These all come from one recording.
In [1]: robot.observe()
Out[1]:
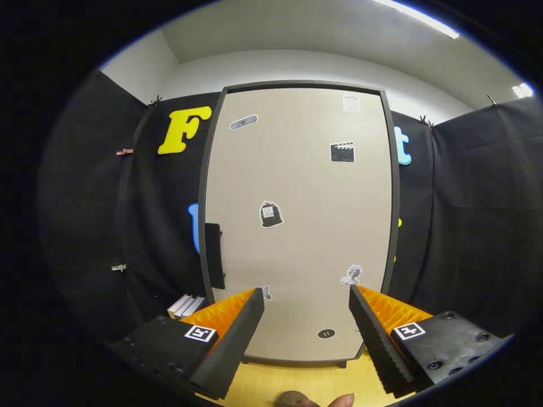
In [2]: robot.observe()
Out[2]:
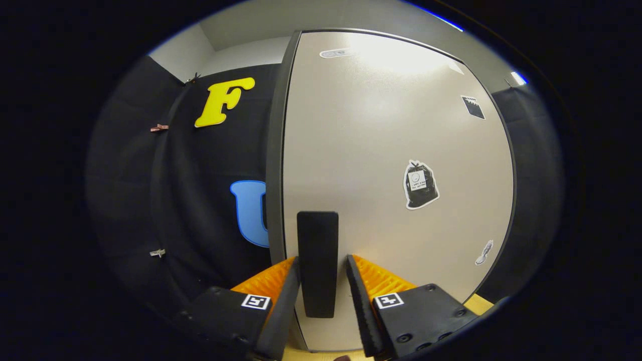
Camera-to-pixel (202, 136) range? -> 54.5 centimeters.
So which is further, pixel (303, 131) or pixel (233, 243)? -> Pixel (233, 243).
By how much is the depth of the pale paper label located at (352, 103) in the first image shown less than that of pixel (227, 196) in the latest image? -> 28.4 centimeters.
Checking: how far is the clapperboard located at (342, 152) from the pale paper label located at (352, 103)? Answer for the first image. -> 13.4 centimeters.
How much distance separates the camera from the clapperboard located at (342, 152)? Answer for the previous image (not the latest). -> 29.6 centimeters.
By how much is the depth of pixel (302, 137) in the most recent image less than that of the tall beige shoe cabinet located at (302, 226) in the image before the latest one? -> 15.9 centimeters.
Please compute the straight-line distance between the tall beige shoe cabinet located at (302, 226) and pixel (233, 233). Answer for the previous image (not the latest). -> 12.5 centimeters.
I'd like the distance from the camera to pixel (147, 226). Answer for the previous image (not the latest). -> 78.7 centimeters.
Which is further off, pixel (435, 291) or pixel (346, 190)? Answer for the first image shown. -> Pixel (435, 291).
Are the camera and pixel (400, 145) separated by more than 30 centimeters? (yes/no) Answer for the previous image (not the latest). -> Yes.
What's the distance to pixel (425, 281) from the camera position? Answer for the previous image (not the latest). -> 75.0 centimeters.
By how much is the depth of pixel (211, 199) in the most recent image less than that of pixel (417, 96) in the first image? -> 32.8 centimeters.
